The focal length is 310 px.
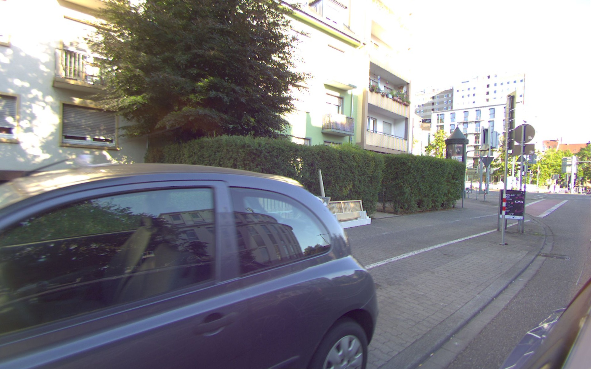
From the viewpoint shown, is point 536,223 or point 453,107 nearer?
point 536,223

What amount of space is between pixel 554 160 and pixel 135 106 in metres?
86.1

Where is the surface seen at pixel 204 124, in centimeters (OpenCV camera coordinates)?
(-261, -162, 919)

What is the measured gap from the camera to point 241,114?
399 inches

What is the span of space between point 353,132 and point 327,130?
1978 mm

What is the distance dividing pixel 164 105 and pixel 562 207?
69.1ft

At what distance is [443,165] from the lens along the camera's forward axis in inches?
541

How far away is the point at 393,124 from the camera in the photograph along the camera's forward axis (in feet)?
85.5

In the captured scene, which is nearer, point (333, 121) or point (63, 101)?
point (63, 101)

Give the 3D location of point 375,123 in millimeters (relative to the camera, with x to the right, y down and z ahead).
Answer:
(6718, -4387, 24305)

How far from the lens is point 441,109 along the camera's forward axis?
7761 cm

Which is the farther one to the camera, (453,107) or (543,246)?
(453,107)

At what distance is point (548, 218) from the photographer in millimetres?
12496

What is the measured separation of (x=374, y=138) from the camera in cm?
2178

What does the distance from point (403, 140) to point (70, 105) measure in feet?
72.1

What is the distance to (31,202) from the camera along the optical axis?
105 centimetres

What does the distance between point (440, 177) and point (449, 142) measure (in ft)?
38.0

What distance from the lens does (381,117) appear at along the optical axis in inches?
970

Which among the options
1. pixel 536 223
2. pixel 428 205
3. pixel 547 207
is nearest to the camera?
pixel 536 223

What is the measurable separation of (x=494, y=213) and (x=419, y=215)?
4222mm

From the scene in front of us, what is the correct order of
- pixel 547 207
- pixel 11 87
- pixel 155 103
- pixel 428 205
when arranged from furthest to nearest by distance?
pixel 547 207, pixel 428 205, pixel 11 87, pixel 155 103

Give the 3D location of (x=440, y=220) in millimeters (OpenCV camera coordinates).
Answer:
(5115, 1325, 10510)

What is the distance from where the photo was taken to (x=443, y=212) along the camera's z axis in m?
13.1
